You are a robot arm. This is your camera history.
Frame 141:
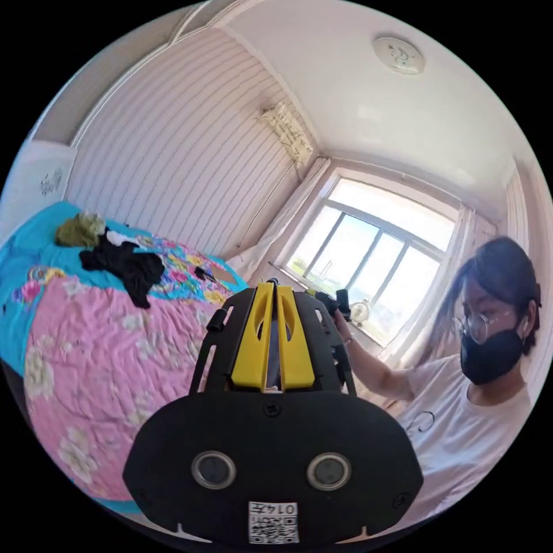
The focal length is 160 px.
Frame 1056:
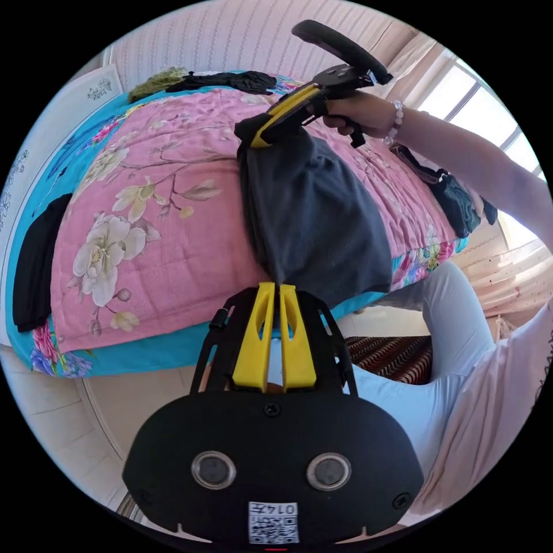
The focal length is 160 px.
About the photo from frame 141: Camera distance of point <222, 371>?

Around 0.2 ft.

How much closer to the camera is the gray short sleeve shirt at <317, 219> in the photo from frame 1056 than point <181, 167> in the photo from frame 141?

3.5 ft.

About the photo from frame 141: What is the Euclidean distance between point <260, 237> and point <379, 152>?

Around 7.8 ft.

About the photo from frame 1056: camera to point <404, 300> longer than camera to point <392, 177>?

Yes.

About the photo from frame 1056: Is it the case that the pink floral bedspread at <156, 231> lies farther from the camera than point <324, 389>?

Yes.

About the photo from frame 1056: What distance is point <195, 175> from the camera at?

Around 0.6 ft.

